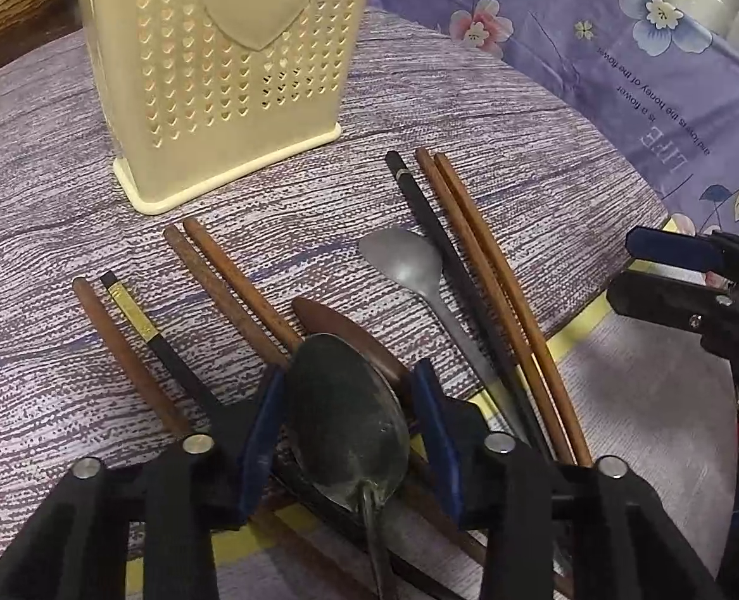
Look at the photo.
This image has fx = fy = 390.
<question>For this image, determine the depth of the spot at (x=237, y=85). I need it in mm.</question>
<answer>Around 147 mm.</answer>
<question>If you measured from the camera, would the spot at (x=517, y=74) or the spot at (x=361, y=177) be closer?</question>
<answer>The spot at (x=361, y=177) is closer.</answer>
<question>what depth is the spot at (x=201, y=88) at
I need it in mm.</question>
<answer>That's 135 mm.</answer>
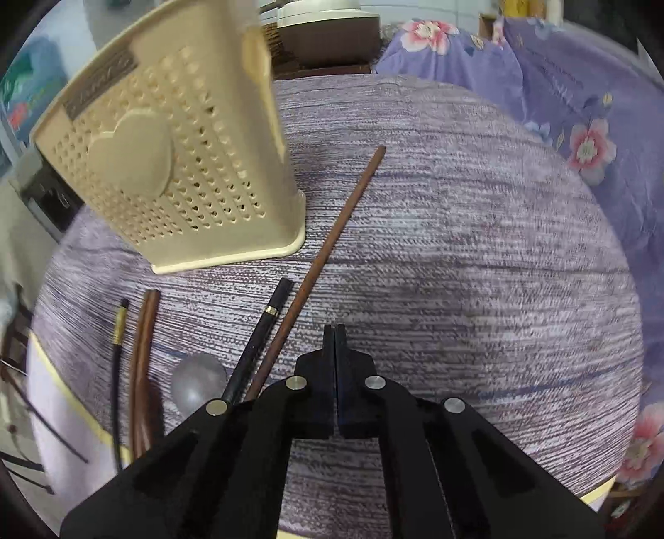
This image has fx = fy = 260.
<question>For this image, determine the depth of the spot at (x=396, y=129). I need it in mm.</question>
<answer>Around 233 mm.</answer>
<question>what depth is the spot at (x=272, y=105) at
I need it in mm.</question>
<answer>That's 118 mm.</answer>
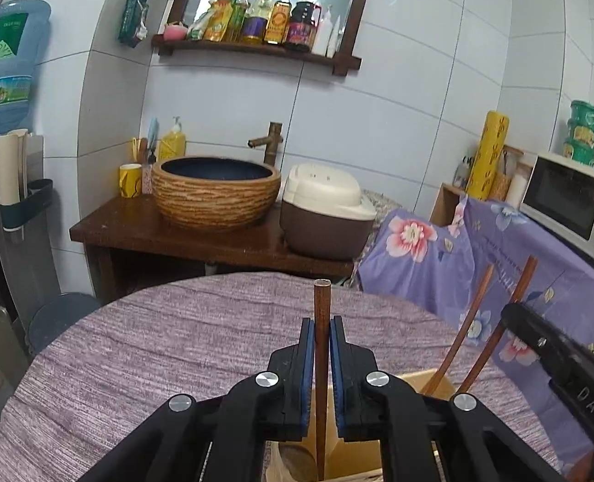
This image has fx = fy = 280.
<question>For this image, determine the depth of the spot at (x=122, y=61). I need it in mm.</question>
<answer>Around 639 mm.</answer>
<question>what depth is the spot at (x=172, y=167) at
I need it in mm.</question>
<answer>That's 799 mm.</answer>
